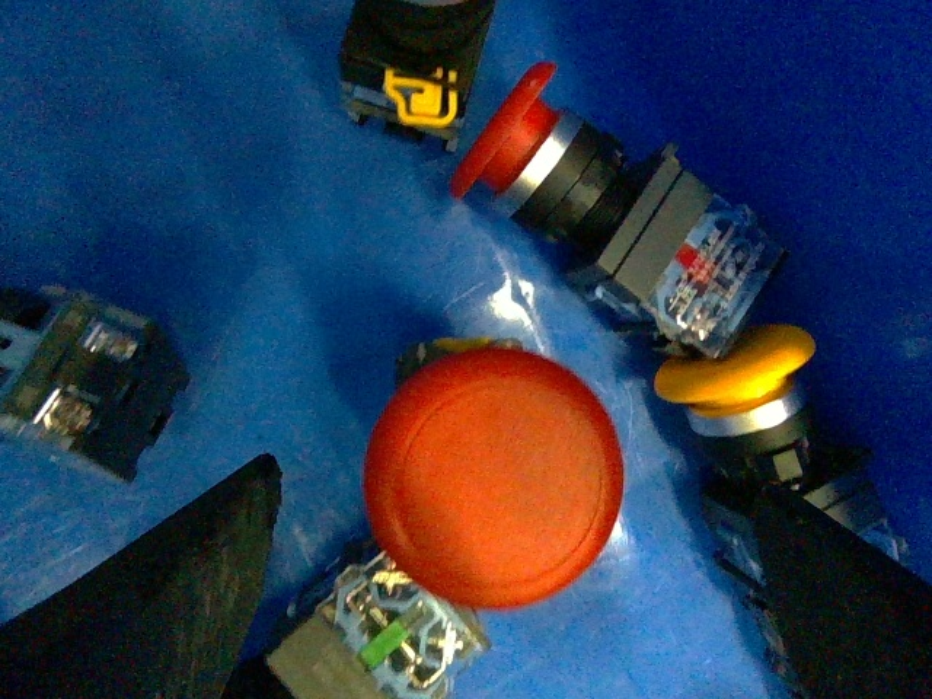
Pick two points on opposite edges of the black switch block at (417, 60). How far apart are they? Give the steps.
Actual size ≈ 2.8 cm
Edge pixels: (342, 40), (475, 77)
Size in pixels = sqrt((475 - 342)^2 + (77 - 40)^2) = 138 px
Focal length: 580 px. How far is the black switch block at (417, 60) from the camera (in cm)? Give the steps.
Depth = focal length * actual size / size in pixels = 580 * 2.8 / 138 = 11.8 cm
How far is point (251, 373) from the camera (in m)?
0.146
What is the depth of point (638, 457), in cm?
16.1
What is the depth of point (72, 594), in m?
0.067
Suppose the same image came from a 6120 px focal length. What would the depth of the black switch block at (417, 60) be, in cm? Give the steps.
Depth = focal length * actual size / size in pixels = 6120 * 2.8 / 138 = 124.2 cm
